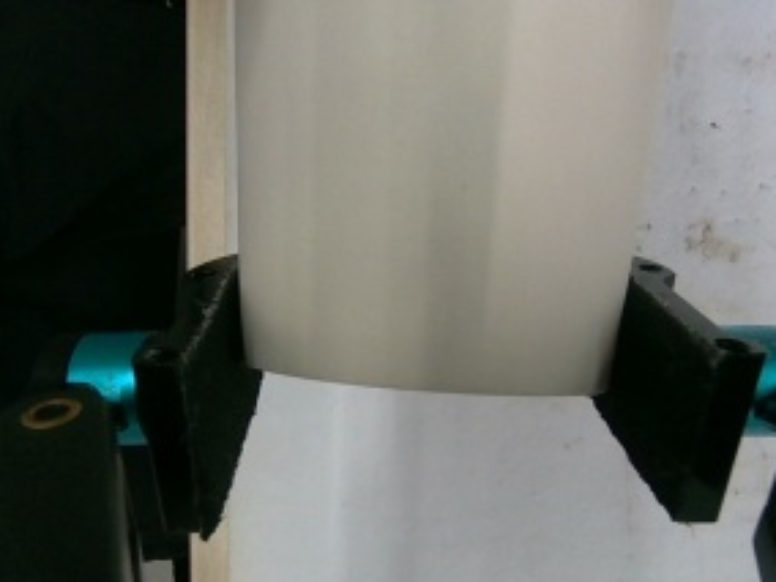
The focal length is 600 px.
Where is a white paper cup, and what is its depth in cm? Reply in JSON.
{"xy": [444, 116], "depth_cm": 5.8}
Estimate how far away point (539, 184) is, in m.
0.060
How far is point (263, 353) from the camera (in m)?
0.071
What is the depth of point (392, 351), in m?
0.062
